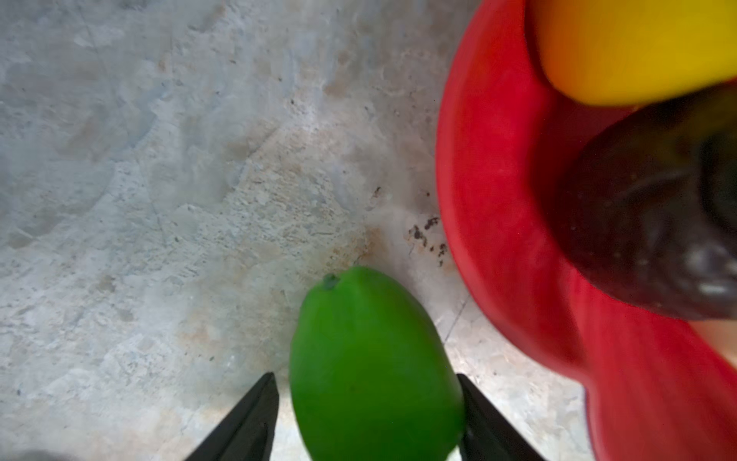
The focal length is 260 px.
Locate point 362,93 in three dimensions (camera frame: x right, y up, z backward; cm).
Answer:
(0.0, 5.2, -10.1)

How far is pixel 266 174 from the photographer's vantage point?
101mm

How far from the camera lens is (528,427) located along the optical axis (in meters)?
0.116

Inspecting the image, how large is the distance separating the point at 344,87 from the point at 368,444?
0.110m

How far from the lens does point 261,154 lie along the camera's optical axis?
0.101m

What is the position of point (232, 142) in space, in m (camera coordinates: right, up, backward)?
(-0.051, 0.034, -0.100)

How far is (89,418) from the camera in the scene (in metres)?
0.105

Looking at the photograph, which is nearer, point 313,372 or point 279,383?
point 313,372

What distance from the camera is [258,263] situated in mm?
104

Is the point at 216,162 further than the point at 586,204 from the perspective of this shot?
Yes

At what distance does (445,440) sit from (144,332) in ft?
0.381

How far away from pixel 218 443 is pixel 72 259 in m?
0.094

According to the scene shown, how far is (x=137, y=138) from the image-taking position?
9.8cm

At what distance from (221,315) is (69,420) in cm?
7.4

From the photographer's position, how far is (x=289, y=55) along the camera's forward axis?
98 millimetres

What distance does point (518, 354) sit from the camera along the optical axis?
11.3 centimetres
